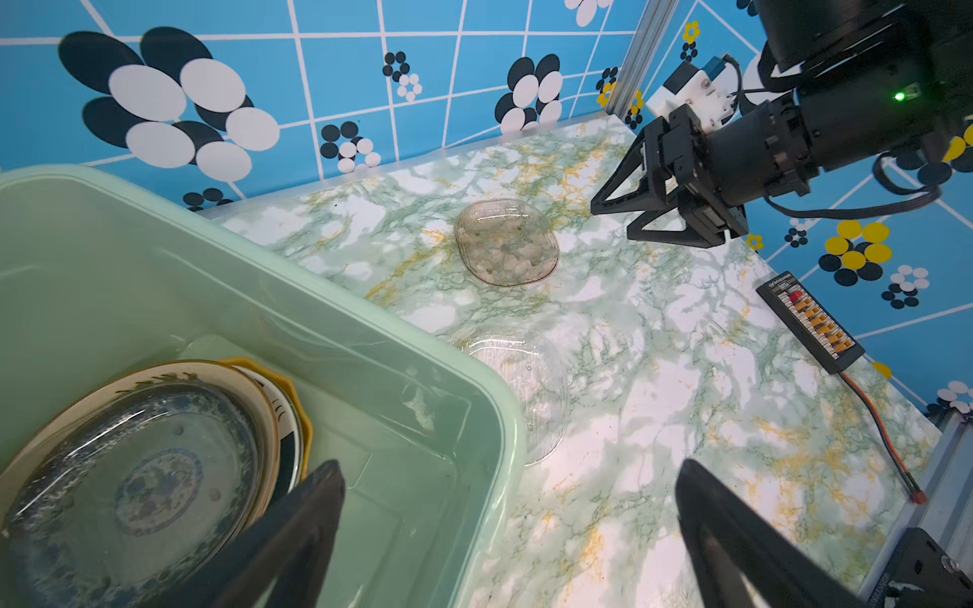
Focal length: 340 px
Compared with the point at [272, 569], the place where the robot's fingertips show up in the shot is higher.
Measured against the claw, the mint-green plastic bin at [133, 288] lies left.
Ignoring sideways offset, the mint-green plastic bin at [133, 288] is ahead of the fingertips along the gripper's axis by 0.185 m.
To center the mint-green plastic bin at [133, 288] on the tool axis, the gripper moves 0.303 m to the left and 0.039 m down.
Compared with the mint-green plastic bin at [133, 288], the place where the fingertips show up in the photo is lower.
